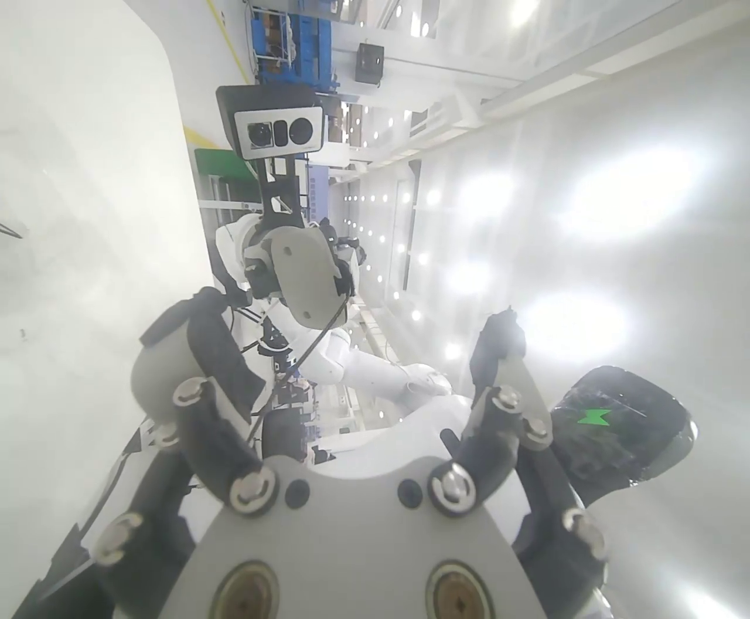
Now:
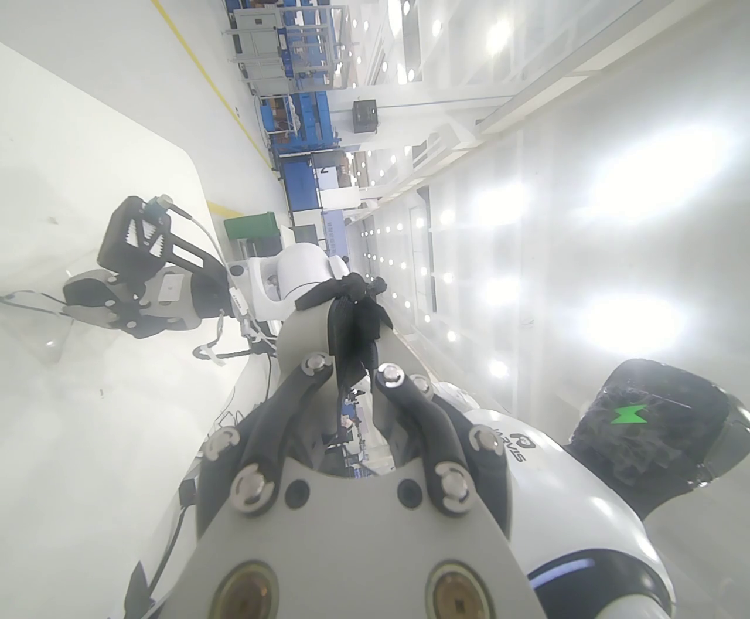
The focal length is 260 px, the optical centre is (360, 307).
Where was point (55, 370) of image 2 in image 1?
out of view
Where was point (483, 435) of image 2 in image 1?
moved
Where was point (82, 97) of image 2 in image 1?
out of view
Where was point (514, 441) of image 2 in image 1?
hidden
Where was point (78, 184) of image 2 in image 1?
out of view
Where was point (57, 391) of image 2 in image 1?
out of view
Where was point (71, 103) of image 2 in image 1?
out of view
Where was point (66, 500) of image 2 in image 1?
out of view
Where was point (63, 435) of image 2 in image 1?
out of view
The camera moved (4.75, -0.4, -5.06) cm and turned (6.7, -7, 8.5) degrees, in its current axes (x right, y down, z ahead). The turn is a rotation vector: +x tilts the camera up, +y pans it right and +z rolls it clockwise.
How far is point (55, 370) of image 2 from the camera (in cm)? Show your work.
Same point in image 1: out of view, so can't triangulate
Estimated depth ≈ 27.7 cm
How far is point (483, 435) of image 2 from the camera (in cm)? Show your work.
Same point in image 1: it moved, so can't triangulate
Estimated depth ≈ 7.6 cm
